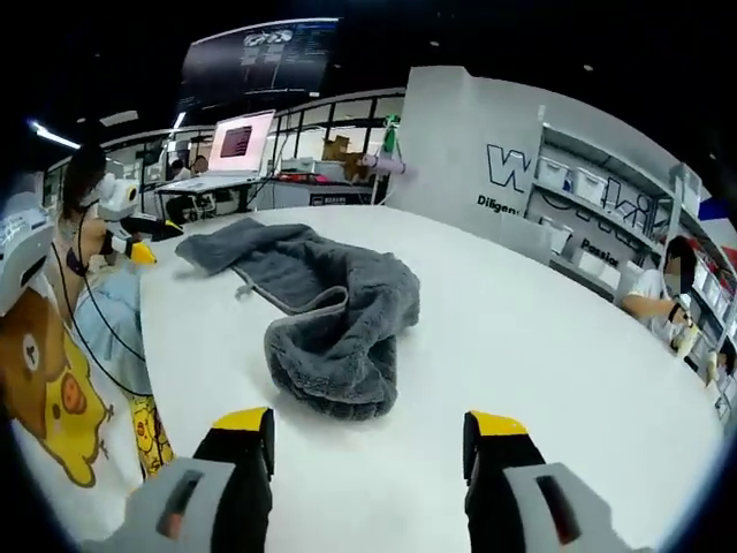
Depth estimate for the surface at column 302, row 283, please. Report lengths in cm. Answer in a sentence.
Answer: The z-distance from the camera to the surface at column 302, row 283 is 35.3 centimeters.
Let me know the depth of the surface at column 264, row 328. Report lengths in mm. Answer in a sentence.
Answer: The surface at column 264, row 328 has a depth from the camera of 267 millimeters.
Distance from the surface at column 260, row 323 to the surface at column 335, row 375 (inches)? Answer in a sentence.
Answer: Between the surface at column 335, row 375 and the surface at column 260, row 323, the distance is 6.2 inches.
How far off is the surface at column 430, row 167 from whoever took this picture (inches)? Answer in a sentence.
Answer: The estimated depth of the surface at column 430, row 167 from the camera is 100.8 inches.
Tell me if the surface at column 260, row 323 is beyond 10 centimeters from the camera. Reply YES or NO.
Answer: YES
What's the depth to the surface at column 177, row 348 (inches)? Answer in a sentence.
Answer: Seen from the camera, the surface at column 177, row 348 lies at a depth of 8.0 inches.
